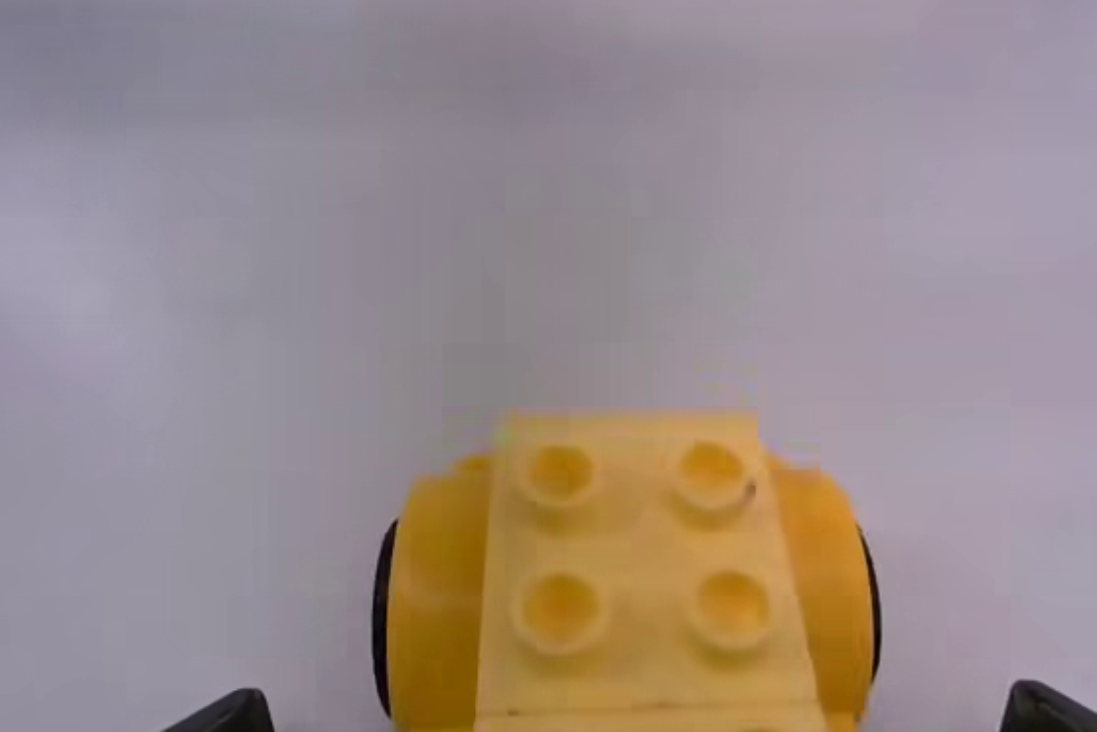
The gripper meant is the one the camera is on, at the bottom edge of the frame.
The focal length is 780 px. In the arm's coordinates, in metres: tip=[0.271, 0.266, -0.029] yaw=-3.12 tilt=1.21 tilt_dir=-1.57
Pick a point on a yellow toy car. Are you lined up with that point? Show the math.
Yellow toy car: pixel (644, 656)
Spot straight below the gripper: (639, 730)
Offset right in the image: about -0.001 m
Offset up in the image: about -0.004 m
Image right, in the arm's axes = (cos(yaw), sin(yaw)) = (cos(-3.12), sin(-3.12)) = (-1.000, -0.022)
Image up, in the arm's axes = (-sin(yaw), cos(yaw)) = (0.022, -1.000)
Move = offset right * image right + offset up * image up = -0.001 * (-1.000, -0.022) + (-0.004) * (0.022, -1.000) = (0.001, 0.004) m
Target = tip + move = (0.271, 0.266) + (0.001, 0.004) = (0.272, 0.270) m
Length of the move = sqrt(0.001^2 + 0.004^2) = 0.004 m
Lined up (within 0.02 m)? 0.004 < 0.02, so yes
